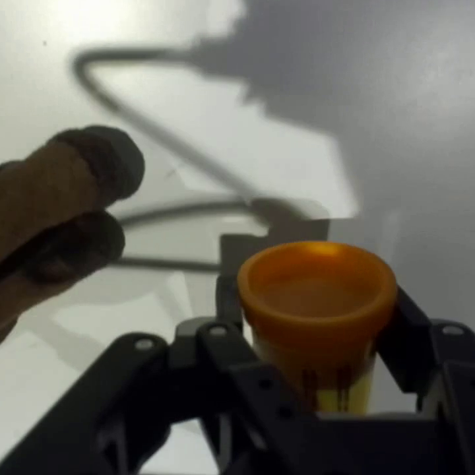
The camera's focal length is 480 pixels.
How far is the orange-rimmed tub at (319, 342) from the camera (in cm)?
14.0
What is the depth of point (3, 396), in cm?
25.2
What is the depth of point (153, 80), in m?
0.187
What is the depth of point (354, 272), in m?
0.162
